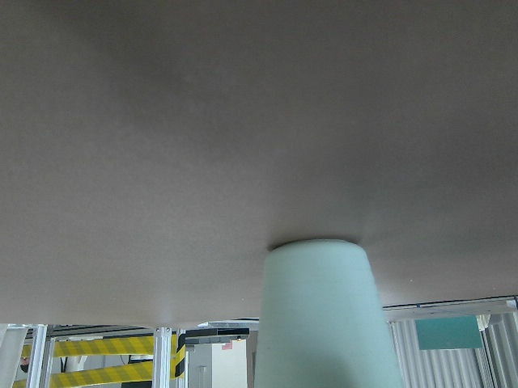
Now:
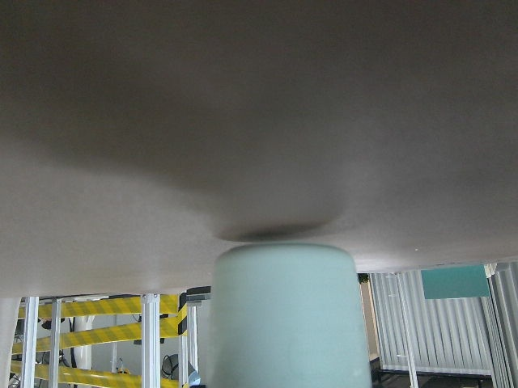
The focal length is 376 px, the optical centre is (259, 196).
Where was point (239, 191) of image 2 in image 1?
[328, 228]
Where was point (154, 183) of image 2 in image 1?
[296, 223]
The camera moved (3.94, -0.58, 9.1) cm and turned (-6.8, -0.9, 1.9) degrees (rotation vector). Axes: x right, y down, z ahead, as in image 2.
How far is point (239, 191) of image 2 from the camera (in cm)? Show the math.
Same point in image 1: (328, 228)
Lens distortion: small
Corrected for the turn = (328, 228) rotated by (6.8, 0.9, -1.9) degrees = (334, 181)
Disparity in x = 334 - 239 = 95 px
Pixels from centre = 334 - 259 = 75 px
Depth = (focal length * move right - pixels from centre * move ahead) / disparity = (376 * 3.94 - 75 * 9.1) / 95 = (1481.44 - 682.5) / 95 = 798.94 / 95 = 8.4 cm
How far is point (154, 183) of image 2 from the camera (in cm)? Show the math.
Same point in image 1: (296, 223)
Lens distortion: small
Corrected for the turn = (296, 223) rotated by (6.8, 0.9, -1.9) degrees = (302, 177)
Disparity in x = 302 - 154 = 148 px
Pixels from centre = 302 - 259 = 43 px
Depth = (focal length * move right - pixels from centre * move ahead) / disparity = (376 * 3.94 - 43 * 9.1) / 148 = (1481.44 - 391.3) / 148 = 1090.14 / 148 = 7.4 cm
